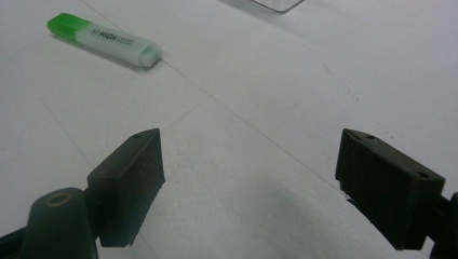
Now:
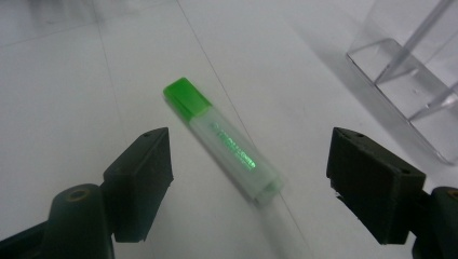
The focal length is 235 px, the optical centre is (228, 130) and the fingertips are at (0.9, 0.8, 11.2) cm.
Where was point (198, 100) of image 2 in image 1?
[78, 21]
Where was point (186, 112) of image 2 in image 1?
[70, 31]
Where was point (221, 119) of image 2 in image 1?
[102, 26]
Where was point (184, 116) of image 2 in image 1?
[69, 34]
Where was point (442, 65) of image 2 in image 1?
out of view
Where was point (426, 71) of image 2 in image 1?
out of view
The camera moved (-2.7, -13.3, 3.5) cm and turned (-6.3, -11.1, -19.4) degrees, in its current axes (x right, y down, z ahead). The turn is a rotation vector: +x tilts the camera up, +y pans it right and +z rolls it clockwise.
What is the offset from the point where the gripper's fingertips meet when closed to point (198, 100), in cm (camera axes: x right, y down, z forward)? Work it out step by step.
In image 1: (78, 21)
Lens distortion: small
Corrected for the turn = (78, 21) rotated by (6.3, 11.1, 19.4) degrees = (174, -37)
Shift in y = -37 - 100 = -137 px
Pixels from centre = -37 - 130 = -167 px
Depth = (focal length × move down - pixels from centre × move ahead) / shift = (235 × (-13.3) - (-167) × 3.5) / (-137) = (-3125.5 - (-584.5)) / (-137) = -2541 / (-137) = 18.5 cm
Right of the camera = (x - centre x) × depth / focal length = (198 - 228) × 18.5 / 235 = -2.4 cm
Down from the camera = (y - centre y) × depth / focal length = (100 - 130) × 18.5 / 235 = -2.4 cm
From the fingertips = (right, down, depth) - fingertips = (-2.4, -2.4, 18.5) - (0.9, 0.8, 11.2) = (-3.3, -3.2, 7.3) cm
Between the fingers? no
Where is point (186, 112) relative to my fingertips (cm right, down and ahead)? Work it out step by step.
In image 1: (70, 31)
Lens distortion: small
Corrected for the turn = (70, 31) rotated by (6.3, 11.1, 19.4) degrees = (164, -29)
Shift in y = -29 - 112 = -141 px
Pixels from centre = -29 - 130 = -159 px
Depth = (focal length × move down - pixels from centre × move ahead) / shift = (235 × (-13.3) - (-159) × 3.5) / (-141) = (-3125.5 - (-556.5)) / (-141) = -2569 / (-141) = 18.2 cm
Right of the camera = (x - centre x) × depth / focal length = (186 - 228) × 18.2 / 235 = -3.3 cm
Down from the camera = (y - centre y) × depth / focal length = (112 - 130) × 18.2 / 235 = -1.4 cm
From the fingertips = (right, down, depth) - fingertips = (-3.3, -1.4, 18.2) - (0.9, 0.8, 11.2) = (-4.2, -2.2, 7.0) cm
Between the fingers? no
